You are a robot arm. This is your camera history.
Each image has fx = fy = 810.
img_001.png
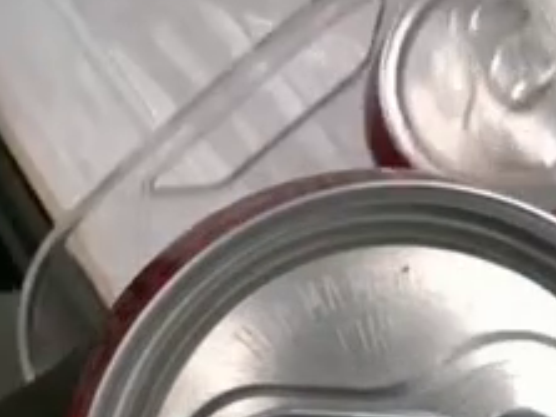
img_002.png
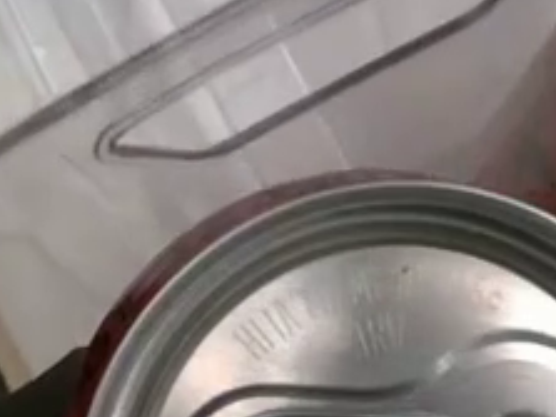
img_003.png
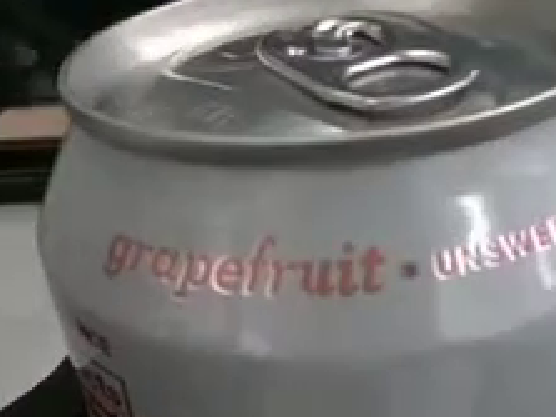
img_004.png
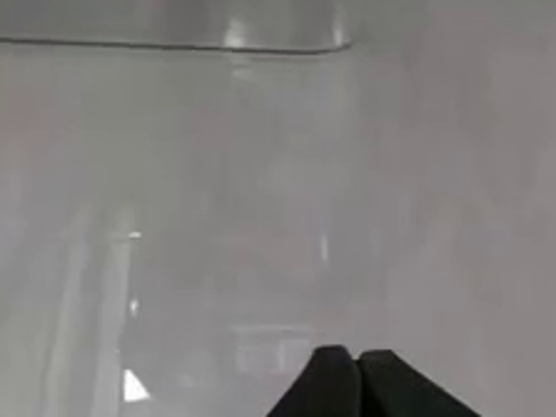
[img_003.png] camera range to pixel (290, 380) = 2.6 in
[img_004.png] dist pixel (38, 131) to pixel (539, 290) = 6.5 in
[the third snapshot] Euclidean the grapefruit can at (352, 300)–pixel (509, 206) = 0.6 in
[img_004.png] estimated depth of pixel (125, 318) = 8.0 in
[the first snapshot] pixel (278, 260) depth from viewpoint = 3.0 in
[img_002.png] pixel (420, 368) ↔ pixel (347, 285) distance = 0.4 in
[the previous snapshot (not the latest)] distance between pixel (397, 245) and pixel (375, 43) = 1.2 in
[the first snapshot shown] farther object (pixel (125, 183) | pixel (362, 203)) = Pixel (125, 183)
